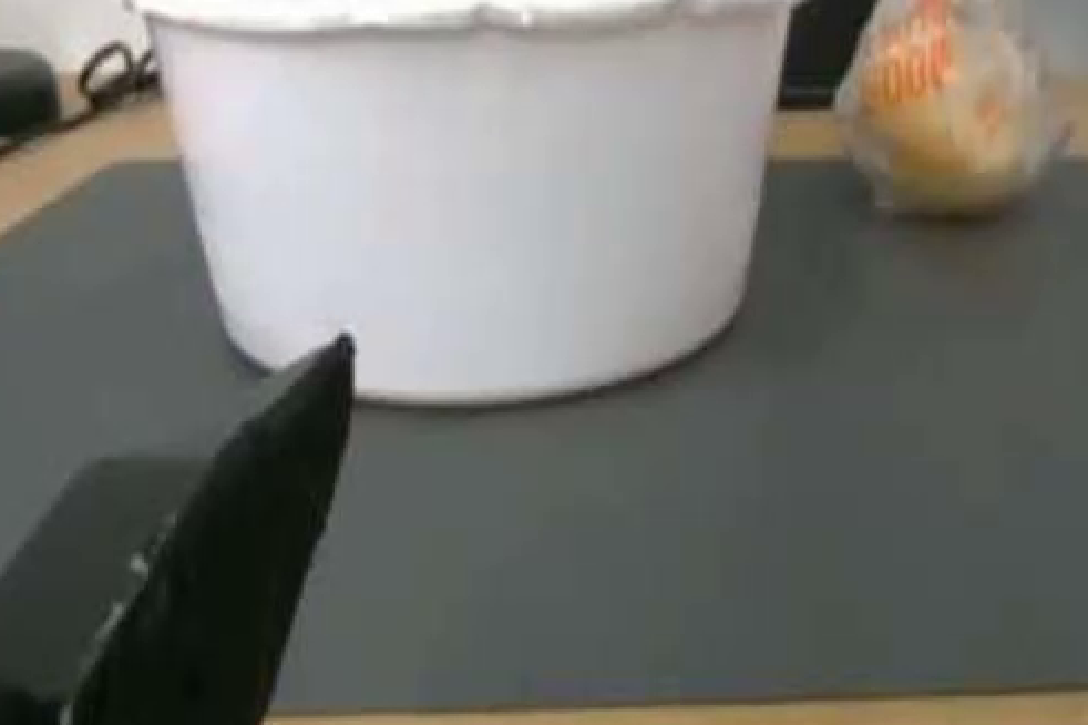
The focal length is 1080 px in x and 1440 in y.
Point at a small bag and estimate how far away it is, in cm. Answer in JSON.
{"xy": [947, 63], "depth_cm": 45.7}
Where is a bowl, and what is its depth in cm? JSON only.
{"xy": [470, 162], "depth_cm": 29.9}
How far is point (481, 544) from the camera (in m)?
0.279
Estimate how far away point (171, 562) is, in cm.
8.9
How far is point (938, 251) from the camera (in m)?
0.469
